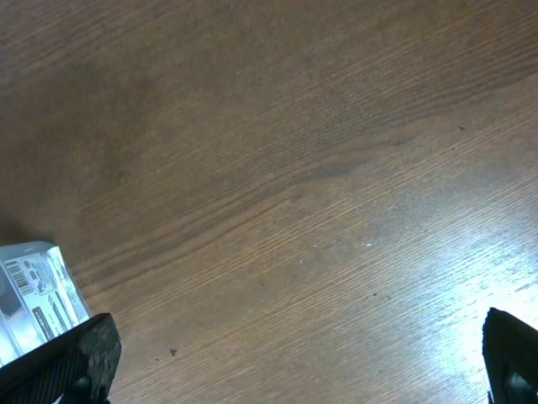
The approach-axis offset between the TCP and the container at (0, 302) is 8.1 centimetres.
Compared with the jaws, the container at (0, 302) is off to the left.
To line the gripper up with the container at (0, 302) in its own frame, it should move 15.4 centimetres to the left and 5.8 centimetres down.
